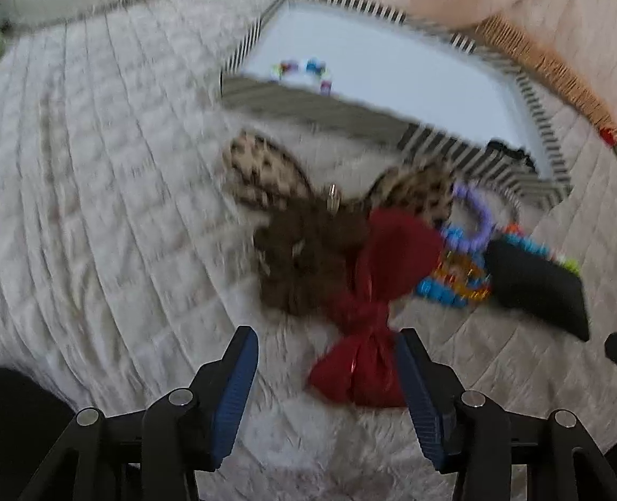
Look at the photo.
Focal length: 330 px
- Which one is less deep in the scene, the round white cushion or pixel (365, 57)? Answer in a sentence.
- I can't tell, because I don't see any round white cushion.
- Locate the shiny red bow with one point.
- (372, 330)
